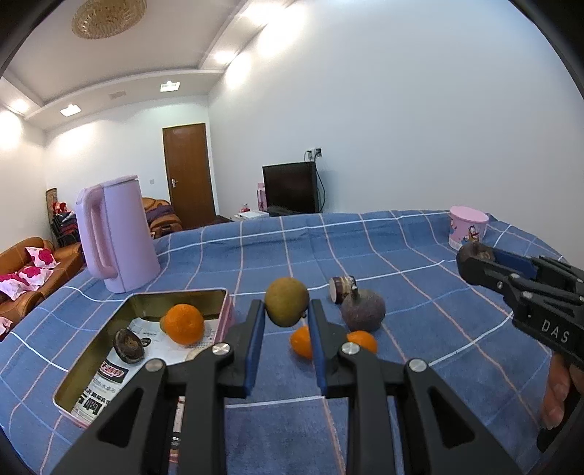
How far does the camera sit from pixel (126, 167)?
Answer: approx. 307.4 cm
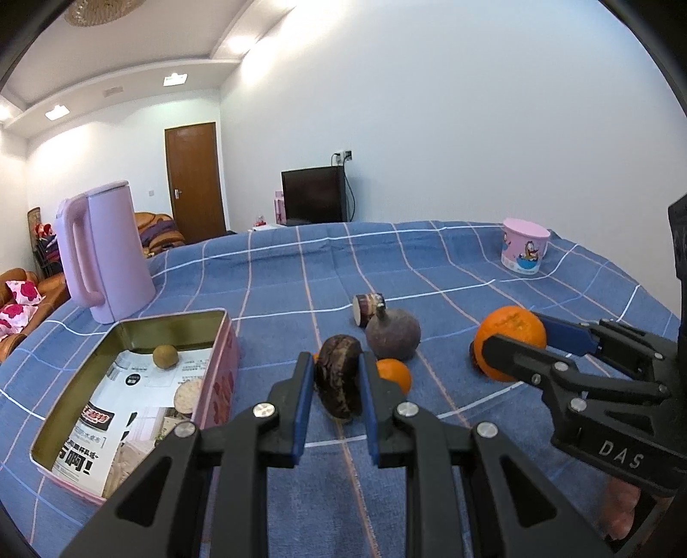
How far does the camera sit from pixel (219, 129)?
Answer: approx. 340.7 cm
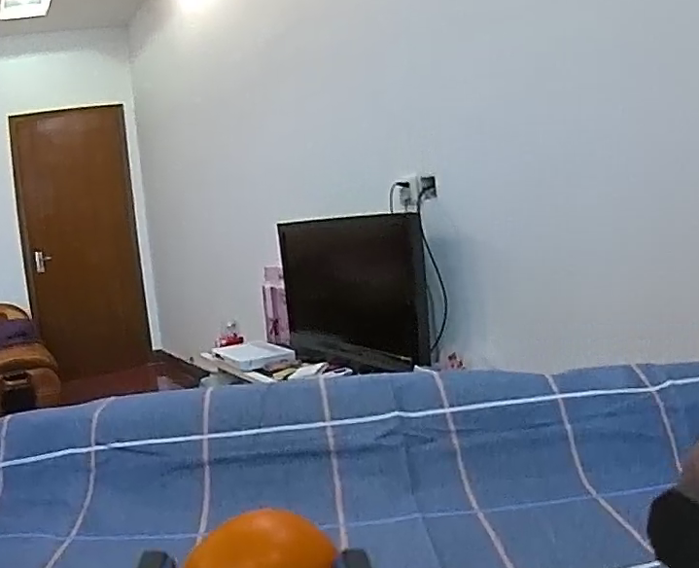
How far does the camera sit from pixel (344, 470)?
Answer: approx. 38.8 cm
